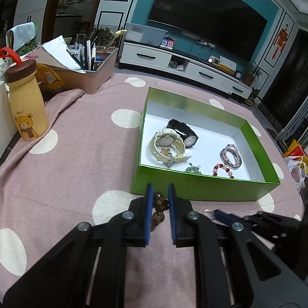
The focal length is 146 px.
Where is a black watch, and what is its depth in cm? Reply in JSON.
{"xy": [184, 132], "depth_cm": 29.9}
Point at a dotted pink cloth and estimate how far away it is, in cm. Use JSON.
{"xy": [65, 166], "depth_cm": 19.4}
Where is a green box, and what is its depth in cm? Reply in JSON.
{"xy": [197, 187], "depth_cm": 18.6}
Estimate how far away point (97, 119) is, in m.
0.28
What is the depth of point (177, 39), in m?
1.58
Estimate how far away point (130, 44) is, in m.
1.34
